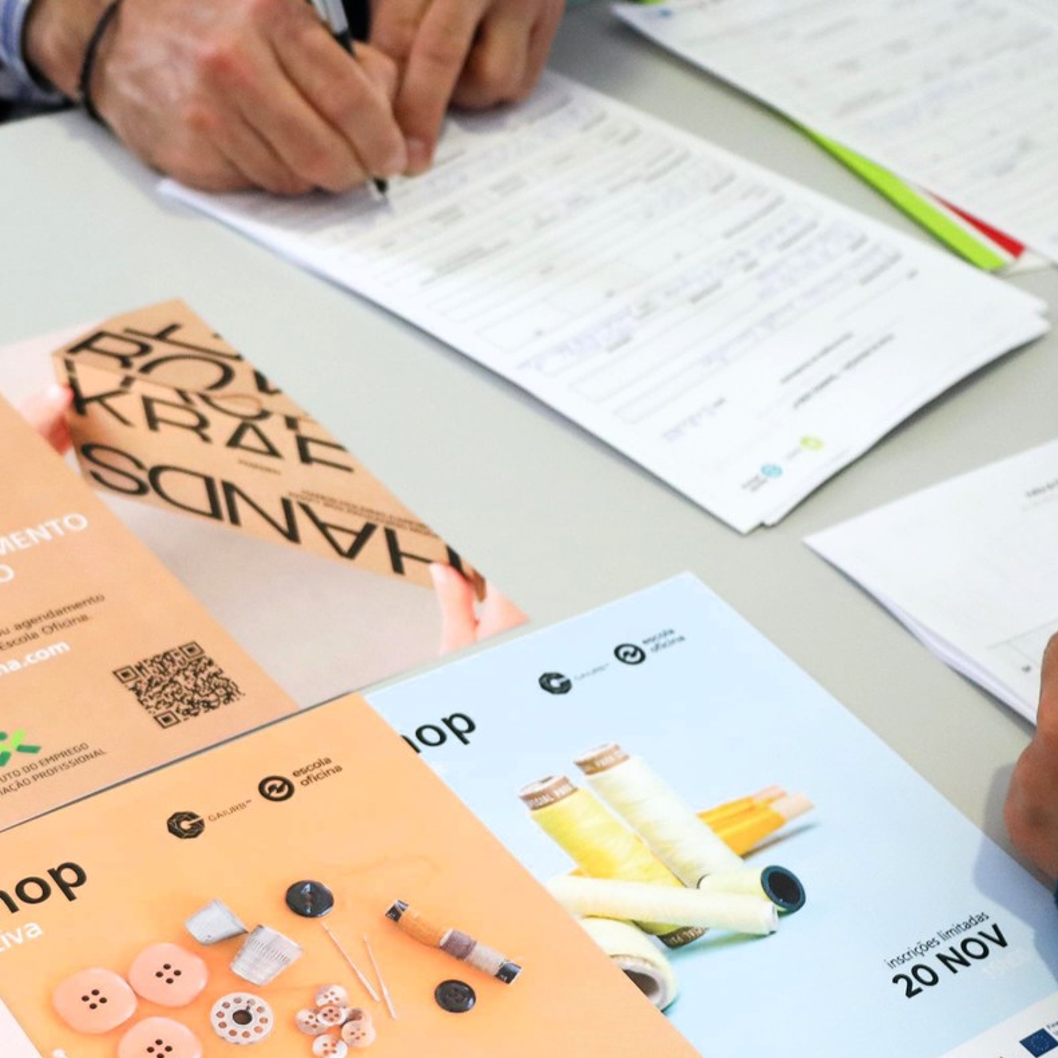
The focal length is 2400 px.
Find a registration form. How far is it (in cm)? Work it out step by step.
Location: (658, 294)
Opposite edges: (185, 198), (979, 367)
Span in the image = √((979 - 185)² + (367 - 198)²) = 812 px
Physical span ≈ 28.0 cm
Depth = focal length × physical span / span in the image = 2400 × 28.0 / 812 = 82.8 cm
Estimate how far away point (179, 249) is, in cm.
83.2
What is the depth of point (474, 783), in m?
0.641
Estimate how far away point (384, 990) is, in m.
0.591
